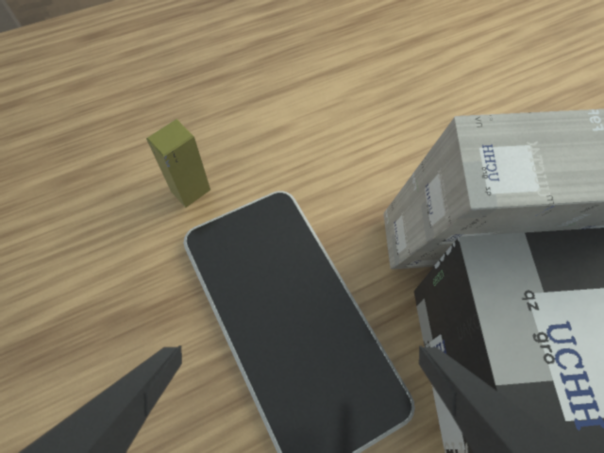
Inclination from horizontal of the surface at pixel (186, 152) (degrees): 90
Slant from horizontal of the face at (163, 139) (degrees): 0
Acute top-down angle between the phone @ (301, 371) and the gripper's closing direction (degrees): 62
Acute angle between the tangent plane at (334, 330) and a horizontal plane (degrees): 0
